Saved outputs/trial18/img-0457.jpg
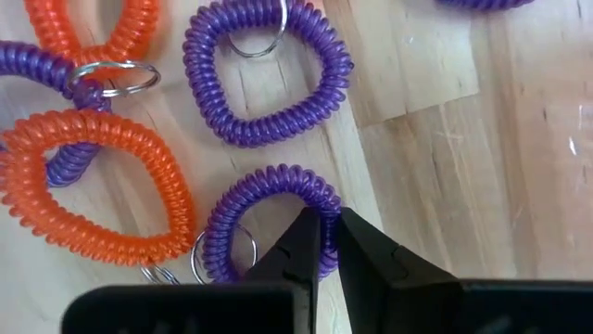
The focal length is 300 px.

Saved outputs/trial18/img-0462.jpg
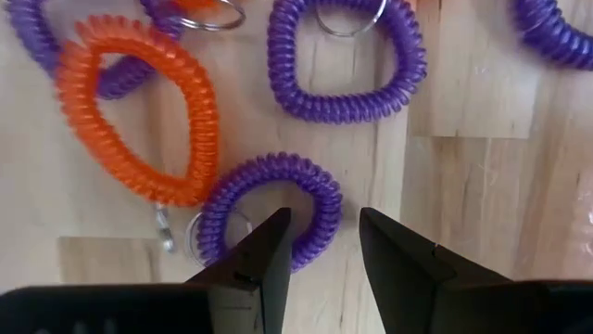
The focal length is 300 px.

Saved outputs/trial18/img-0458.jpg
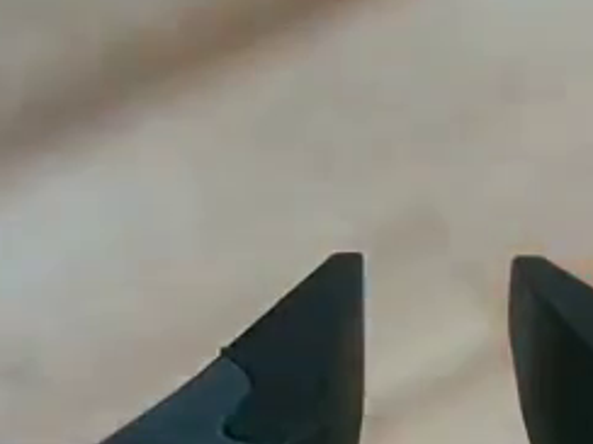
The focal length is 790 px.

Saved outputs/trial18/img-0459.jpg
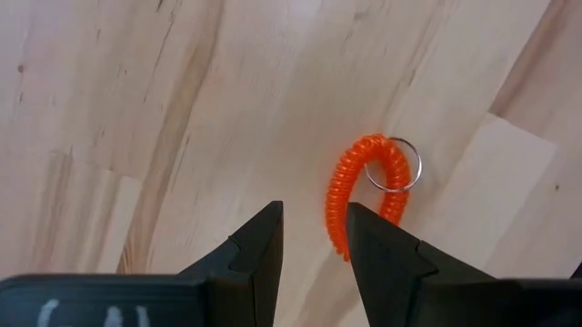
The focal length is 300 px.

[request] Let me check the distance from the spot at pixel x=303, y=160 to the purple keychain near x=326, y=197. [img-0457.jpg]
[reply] 16 mm
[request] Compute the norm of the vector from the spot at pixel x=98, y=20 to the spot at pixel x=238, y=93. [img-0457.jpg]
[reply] 51 mm
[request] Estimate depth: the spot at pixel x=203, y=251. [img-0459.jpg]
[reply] 143 mm
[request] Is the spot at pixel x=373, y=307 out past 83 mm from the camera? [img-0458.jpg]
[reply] Yep
